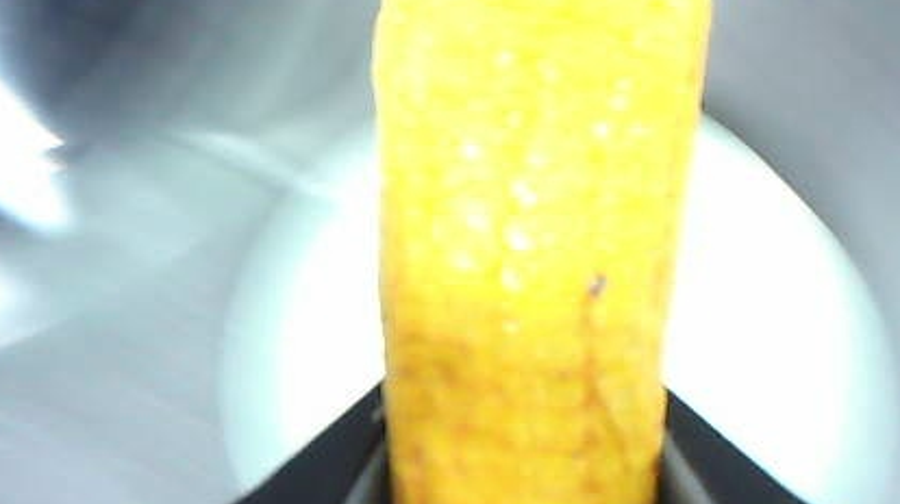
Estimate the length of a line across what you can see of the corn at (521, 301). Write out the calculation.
Real size ≈ 3.0 cm
Edges: (380, 293), (667, 311)
Size in pixels = √((667 - 380)² + (311 - 293)²) = 288 px
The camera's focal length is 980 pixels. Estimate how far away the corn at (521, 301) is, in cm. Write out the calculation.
Depth = focal length · real size / size in pixels = 980 · 3.0 / 288 = 10.2 cm
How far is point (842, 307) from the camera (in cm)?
33.5
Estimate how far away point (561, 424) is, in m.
0.10
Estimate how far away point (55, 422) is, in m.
0.33
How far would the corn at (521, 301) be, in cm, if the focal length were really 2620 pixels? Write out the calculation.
Depth = focal length · real size / size in pixels = 2620 · 3.0 / 288 = 27.3 cm
